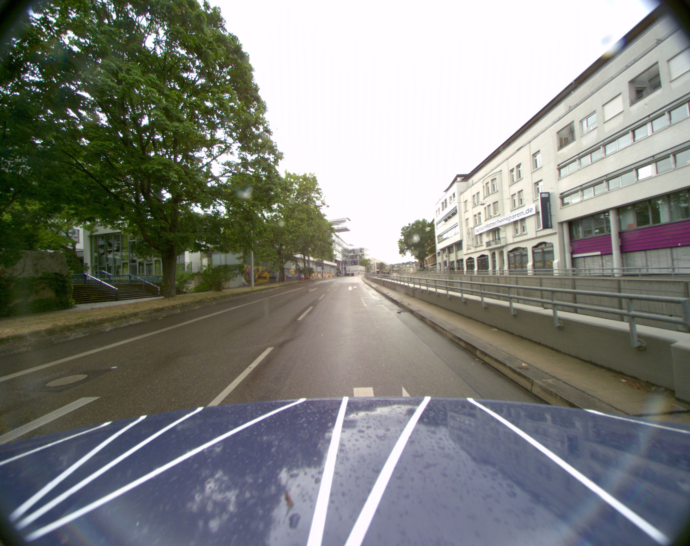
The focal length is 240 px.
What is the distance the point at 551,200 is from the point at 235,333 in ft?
110

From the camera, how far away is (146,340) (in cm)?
676

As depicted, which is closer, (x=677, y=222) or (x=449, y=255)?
(x=677, y=222)

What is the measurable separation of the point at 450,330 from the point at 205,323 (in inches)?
328

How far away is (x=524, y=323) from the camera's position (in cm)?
437

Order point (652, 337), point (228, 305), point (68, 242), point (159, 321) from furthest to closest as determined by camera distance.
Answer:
point (68, 242) > point (228, 305) > point (159, 321) > point (652, 337)

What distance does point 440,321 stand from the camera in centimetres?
692

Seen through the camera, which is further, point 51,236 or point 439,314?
point 51,236

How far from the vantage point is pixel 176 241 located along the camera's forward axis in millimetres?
12630

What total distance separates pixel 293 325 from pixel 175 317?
6211mm

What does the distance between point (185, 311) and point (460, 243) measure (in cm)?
5035

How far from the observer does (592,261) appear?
76.5 feet

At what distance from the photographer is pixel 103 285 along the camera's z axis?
69.3ft

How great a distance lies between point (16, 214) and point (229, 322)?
734 cm

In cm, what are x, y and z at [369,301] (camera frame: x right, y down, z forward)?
(126, 141, 1306)

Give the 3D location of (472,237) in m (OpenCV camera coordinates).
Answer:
(22.09, -6.68, 42.60)

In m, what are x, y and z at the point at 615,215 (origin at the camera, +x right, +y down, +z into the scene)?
(22.95, -5.16, 20.66)

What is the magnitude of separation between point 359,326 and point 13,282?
1845 centimetres

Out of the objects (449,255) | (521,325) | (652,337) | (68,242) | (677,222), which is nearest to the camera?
(652,337)

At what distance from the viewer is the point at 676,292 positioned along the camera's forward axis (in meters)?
8.28

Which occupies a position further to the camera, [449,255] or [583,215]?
[449,255]

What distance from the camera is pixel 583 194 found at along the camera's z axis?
22961mm

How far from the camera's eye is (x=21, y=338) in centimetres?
620
